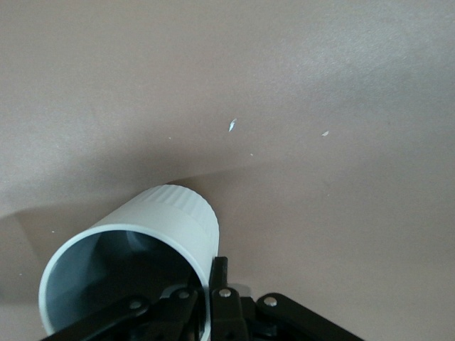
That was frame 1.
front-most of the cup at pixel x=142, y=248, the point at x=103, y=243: The point at x=103, y=243
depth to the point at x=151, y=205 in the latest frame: 165 millimetres
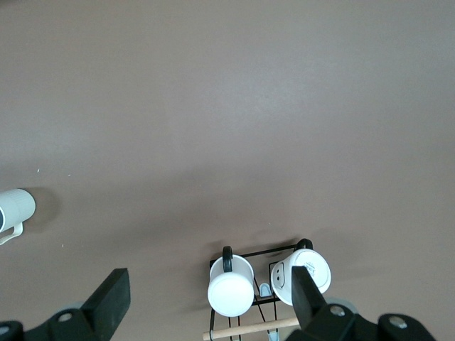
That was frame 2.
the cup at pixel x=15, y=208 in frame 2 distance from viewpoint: 567 millimetres
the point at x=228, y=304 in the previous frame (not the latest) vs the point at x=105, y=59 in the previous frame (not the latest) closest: The point at x=228, y=304 in the previous frame (not the latest)
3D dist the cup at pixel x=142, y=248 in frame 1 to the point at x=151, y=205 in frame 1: 71 millimetres
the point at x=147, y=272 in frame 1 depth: 212 millimetres
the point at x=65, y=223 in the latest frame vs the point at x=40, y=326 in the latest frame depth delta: 540 millimetres
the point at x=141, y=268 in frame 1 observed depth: 211 millimetres
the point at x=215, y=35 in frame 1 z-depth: 196 millimetres
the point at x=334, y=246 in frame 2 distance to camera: 654 millimetres
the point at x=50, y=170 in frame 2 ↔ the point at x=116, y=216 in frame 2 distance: 181 millimetres
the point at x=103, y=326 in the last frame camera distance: 119 millimetres
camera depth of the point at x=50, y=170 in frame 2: 624 millimetres
